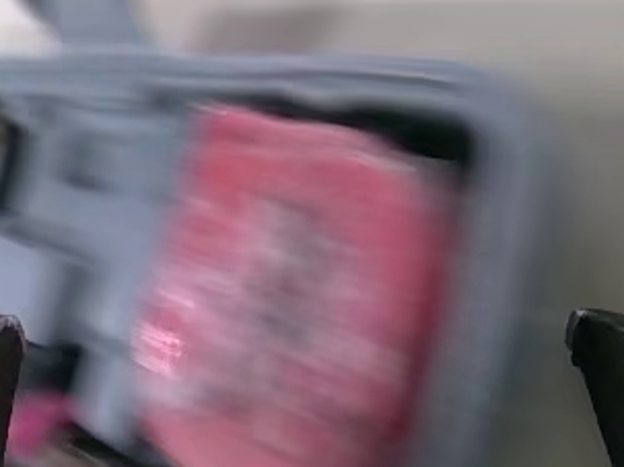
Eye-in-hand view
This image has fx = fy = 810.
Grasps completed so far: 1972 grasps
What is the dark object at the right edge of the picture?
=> A gripper finger
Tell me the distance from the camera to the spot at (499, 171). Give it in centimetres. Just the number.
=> 9.5
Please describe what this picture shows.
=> The picture is a blurred close-up of a red, plastic-looking packet or object resting in a grey moulded case or tray, with dark gripper fingers at the left and right edges.
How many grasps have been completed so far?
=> 1972 grasps
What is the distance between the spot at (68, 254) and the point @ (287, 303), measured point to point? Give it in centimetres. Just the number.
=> 8.1
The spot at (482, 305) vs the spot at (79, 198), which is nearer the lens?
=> spot at (482, 305)
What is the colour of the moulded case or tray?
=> Grey
